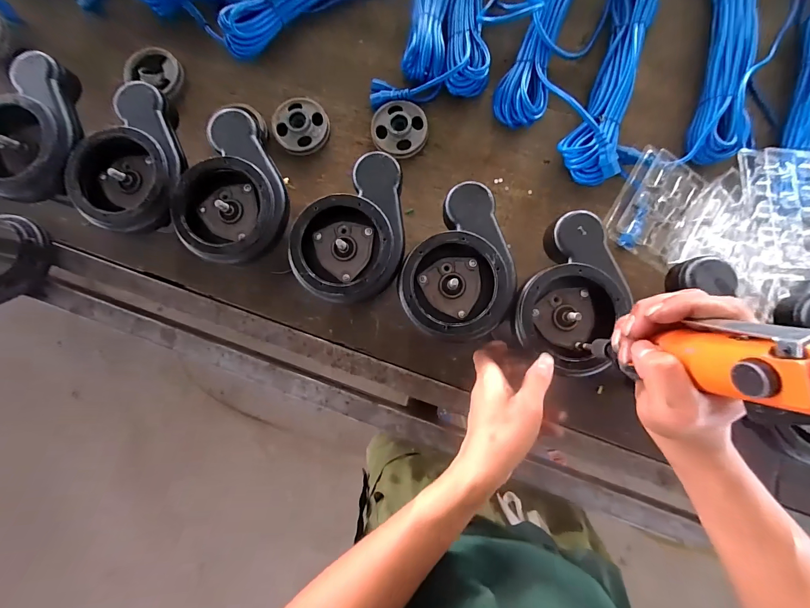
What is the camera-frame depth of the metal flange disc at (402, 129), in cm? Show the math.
Opposite edges: (399, 100), (399, 158)
Physical span parallel to the image plane ~ 9.3 cm
Span in the image = 158 - 100 = 58 px
Focal length ~ 350 px
Distance = focal length * physical span / span in the image = 350 * 9.3 / 58 = 56.1 cm
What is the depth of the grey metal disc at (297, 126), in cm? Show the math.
Opposite edges: (271, 126), (330, 126)
Physical span parallel to the image plane ~ 9.6 cm
Span in the image = 330 - 271 = 59 px
Distance = focal length * physical span / span in the image = 350 * 9.6 / 59 = 56.9 cm
